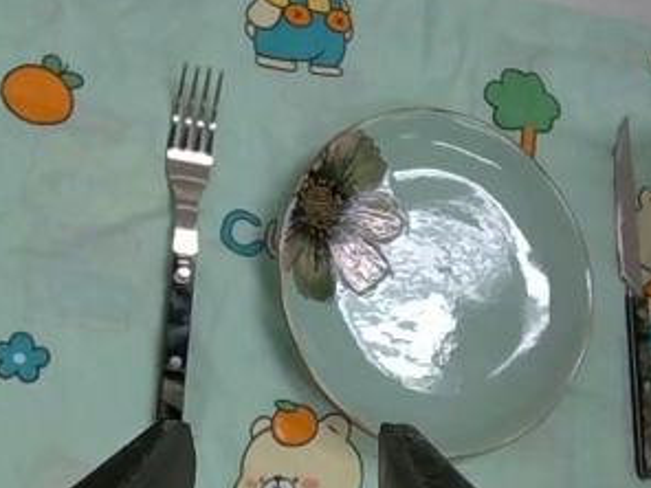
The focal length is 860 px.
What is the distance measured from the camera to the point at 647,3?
2.030 ft

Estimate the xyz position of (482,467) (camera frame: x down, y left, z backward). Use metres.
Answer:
(0.129, -0.091, -0.486)

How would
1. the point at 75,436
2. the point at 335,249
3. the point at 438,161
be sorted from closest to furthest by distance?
the point at 75,436 < the point at 335,249 < the point at 438,161

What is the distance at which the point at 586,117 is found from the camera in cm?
57.2

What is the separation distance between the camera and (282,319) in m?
0.466

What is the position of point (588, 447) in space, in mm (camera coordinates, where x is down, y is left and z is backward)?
(124, -160, -514)

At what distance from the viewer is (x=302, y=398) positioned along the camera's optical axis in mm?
457

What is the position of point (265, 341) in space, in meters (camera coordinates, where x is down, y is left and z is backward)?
(0.053, 0.032, -0.458)

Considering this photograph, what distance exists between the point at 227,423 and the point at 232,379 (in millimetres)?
23

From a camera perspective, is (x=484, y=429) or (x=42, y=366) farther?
(x=484, y=429)

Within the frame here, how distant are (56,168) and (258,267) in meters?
0.116

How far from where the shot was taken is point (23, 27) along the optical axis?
455 mm

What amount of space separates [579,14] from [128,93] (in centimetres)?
30.9

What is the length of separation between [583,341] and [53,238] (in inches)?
12.32

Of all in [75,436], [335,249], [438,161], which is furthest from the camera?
[438,161]

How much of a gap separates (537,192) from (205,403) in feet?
0.800

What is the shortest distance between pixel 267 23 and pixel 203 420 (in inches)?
9.01

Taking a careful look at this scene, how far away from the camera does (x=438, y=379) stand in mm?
486

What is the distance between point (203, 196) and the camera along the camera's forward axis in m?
0.466

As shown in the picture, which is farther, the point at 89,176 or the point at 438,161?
the point at 438,161

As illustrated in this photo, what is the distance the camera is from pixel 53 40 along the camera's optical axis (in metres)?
0.459

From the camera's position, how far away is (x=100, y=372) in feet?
1.392
